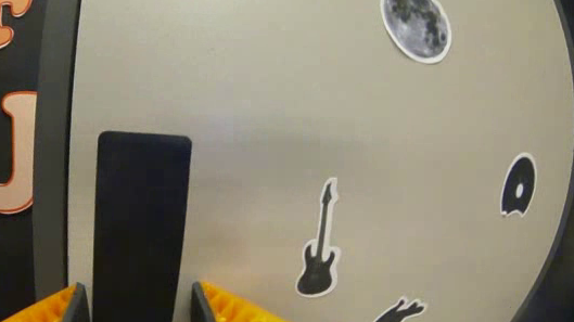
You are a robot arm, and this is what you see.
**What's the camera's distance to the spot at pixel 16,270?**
Approx. 63.3 centimetres

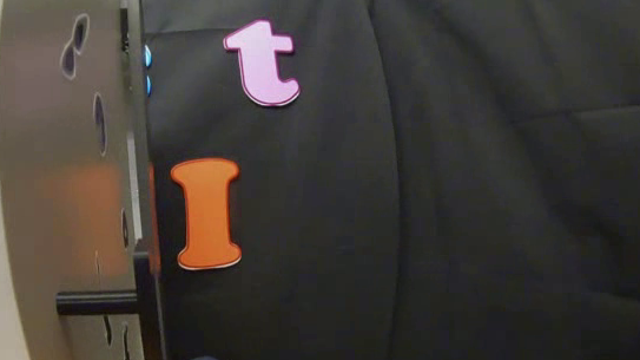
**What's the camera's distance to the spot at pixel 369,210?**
Approx. 110.3 centimetres

